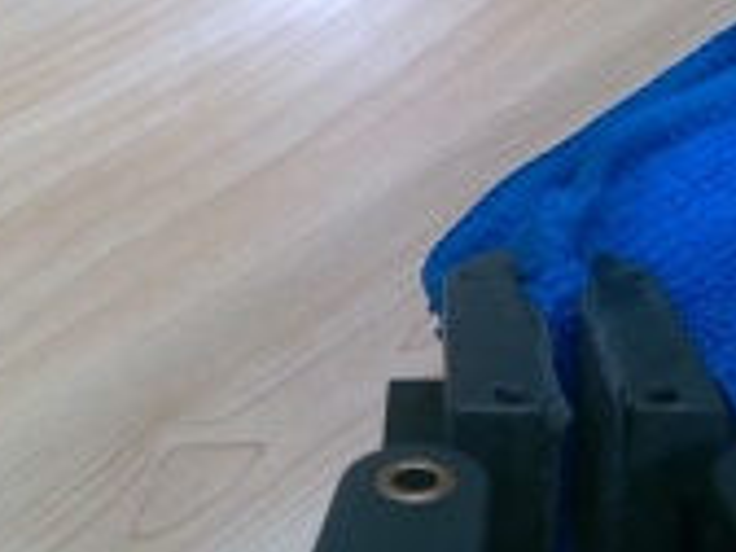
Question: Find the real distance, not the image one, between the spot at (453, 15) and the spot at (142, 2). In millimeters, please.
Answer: 91 mm

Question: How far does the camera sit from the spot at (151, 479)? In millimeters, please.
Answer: 202 mm

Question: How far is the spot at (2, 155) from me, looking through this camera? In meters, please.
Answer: 0.253 m

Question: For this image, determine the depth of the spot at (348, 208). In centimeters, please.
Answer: 23.9 cm

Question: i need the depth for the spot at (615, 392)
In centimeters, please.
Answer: 7.6 cm

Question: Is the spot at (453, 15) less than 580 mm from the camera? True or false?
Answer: true

